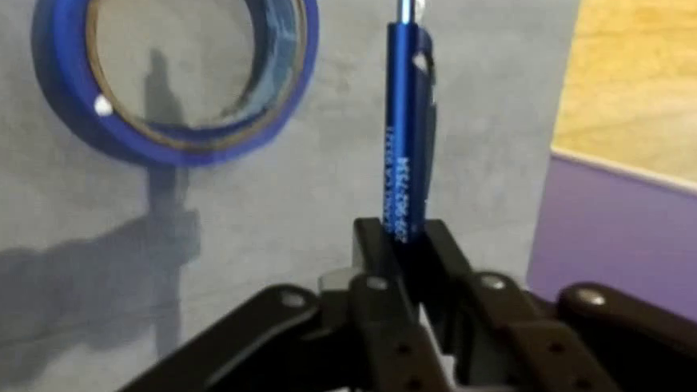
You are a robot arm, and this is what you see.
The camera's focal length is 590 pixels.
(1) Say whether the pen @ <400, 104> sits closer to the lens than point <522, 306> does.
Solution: No.
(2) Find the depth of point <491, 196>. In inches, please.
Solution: 14in.
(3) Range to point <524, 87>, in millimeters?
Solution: 344mm.
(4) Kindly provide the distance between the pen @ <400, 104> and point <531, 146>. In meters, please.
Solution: 0.23m.
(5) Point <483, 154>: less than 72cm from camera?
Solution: Yes.
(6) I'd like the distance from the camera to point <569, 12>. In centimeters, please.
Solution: 35cm.
